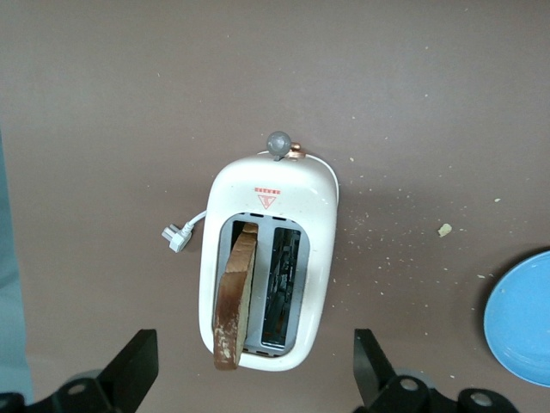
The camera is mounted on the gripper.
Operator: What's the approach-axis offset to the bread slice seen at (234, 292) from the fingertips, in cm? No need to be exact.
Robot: 10 cm
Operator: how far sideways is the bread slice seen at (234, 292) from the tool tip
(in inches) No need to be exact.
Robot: left by 1 in
